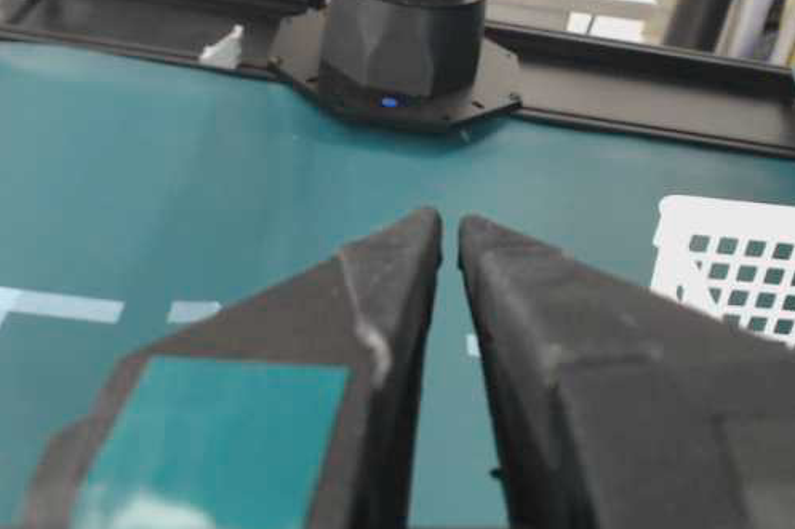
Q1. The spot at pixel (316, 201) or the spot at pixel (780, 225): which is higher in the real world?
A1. spot at pixel (780, 225)

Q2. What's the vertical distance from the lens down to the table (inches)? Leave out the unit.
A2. 14.9

